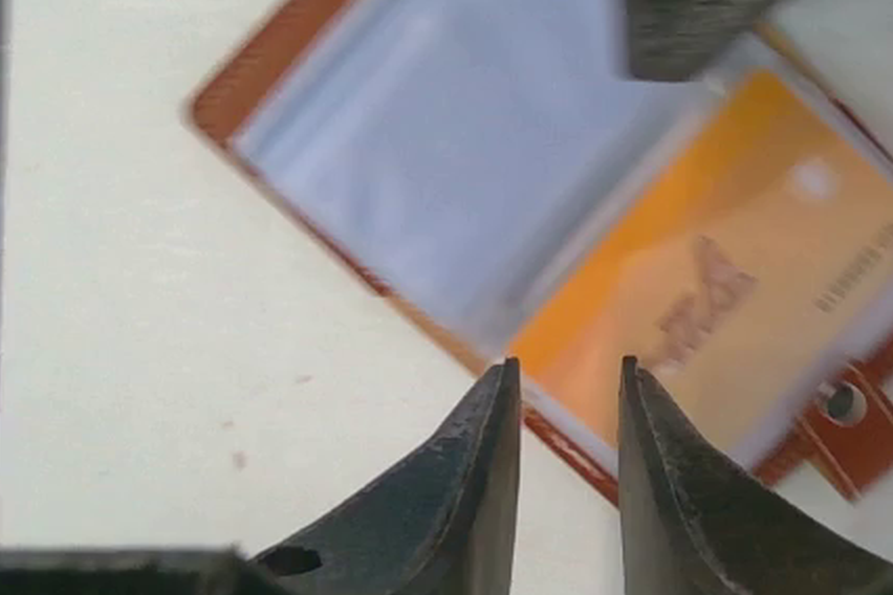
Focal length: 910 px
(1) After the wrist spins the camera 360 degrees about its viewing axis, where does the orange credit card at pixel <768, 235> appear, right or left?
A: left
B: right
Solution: B: right
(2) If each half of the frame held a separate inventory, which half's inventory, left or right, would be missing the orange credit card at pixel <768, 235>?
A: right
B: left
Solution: B: left
